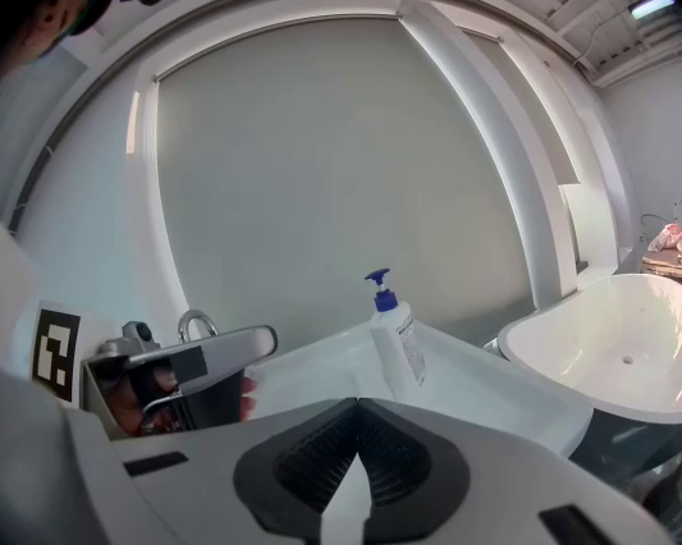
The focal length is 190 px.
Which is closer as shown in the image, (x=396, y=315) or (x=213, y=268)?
(x=396, y=315)

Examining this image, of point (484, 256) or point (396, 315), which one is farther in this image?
point (484, 256)

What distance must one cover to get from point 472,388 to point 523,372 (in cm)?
7.6

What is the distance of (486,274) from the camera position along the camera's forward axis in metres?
0.72

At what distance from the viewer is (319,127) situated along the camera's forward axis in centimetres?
69.2

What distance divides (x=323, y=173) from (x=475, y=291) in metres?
0.79

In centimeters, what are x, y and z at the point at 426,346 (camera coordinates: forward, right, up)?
(36.2, 18.0, -15.4)

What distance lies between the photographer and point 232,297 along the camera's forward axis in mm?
667

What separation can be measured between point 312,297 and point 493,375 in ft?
1.90

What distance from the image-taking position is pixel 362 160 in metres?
0.70

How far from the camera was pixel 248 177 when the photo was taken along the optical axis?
2.230 feet

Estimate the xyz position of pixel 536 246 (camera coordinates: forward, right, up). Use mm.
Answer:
(664, 930, 157)

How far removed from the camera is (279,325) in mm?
674

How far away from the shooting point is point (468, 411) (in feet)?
0.58

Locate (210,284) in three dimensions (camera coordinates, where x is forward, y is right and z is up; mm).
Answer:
(665, -490, -36)

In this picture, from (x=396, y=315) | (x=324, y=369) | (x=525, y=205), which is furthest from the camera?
(x=525, y=205)

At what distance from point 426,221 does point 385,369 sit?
639 millimetres

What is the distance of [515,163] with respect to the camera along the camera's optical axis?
0.64 metres

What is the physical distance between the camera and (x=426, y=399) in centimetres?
23.3

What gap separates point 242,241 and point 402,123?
2.632 feet

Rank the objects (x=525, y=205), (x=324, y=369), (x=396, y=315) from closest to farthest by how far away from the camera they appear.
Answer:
(x=396, y=315), (x=324, y=369), (x=525, y=205)

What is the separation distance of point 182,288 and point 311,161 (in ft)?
2.28
